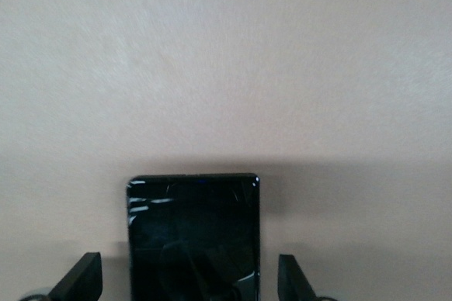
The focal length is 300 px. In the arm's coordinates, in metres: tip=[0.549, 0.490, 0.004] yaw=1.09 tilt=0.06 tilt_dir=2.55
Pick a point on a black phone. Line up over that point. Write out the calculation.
Black phone: pixel (193, 251)
Spot straight below the gripper: (192, 261)
Offset right in the picture: about 0.001 m
Offset up in the picture: about 0.009 m
Picture right, in the arm's axes = (cos(yaw), sin(yaw)) = (cos(1.09), sin(1.09)) = (0.462, 0.887)
Picture up, in the arm's axes = (-sin(yaw), cos(yaw)) = (-0.887, 0.462)
Move = offset right * picture right + offset up * picture up = 0.001 * (0.462, 0.887) + 0.009 * (-0.887, 0.462) = (-0.008, 0.005) m
Target = tip + move = (0.549, 0.490) + (-0.008, 0.005) = (0.541, 0.495) m
Length of the move = sqrt((-0.008)^2 + 0.005^2) = 0.009 m
Lined up before moving (within 0.02 m)? 0.009 < 0.02, so yes
